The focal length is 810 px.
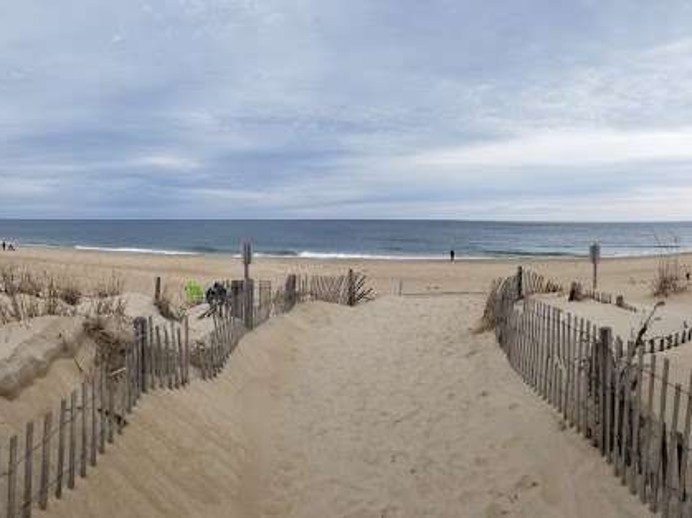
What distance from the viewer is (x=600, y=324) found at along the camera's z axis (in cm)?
1093

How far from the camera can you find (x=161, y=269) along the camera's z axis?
32.8 meters

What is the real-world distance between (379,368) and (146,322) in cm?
464

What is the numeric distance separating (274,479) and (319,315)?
871 cm

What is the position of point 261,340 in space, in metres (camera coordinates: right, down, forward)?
(-1.20, 1.20, 12.06)

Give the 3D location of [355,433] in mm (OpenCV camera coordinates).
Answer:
(117, 1770, 8272)

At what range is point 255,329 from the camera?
1257 centimetres

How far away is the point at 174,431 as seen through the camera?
6.99m

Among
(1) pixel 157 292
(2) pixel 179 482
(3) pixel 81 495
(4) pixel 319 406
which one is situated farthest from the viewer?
(1) pixel 157 292

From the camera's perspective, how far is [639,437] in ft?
18.2

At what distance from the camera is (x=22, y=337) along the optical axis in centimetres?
732

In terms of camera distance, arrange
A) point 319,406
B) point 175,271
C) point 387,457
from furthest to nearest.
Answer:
point 175,271
point 319,406
point 387,457

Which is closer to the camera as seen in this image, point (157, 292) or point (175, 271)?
point (157, 292)

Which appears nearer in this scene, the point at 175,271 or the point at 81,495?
the point at 81,495

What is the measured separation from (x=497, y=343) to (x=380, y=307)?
19.9ft

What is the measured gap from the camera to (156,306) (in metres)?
12.4

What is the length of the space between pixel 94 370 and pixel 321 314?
33.2ft

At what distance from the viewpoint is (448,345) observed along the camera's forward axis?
495 inches

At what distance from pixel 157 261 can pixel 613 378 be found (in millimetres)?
33903

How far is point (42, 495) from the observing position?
190 inches

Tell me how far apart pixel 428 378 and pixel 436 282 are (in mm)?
18358

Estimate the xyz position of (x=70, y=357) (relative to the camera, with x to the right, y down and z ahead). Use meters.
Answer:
(-2.18, 0.79, 6.72)

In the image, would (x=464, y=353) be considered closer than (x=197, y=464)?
No
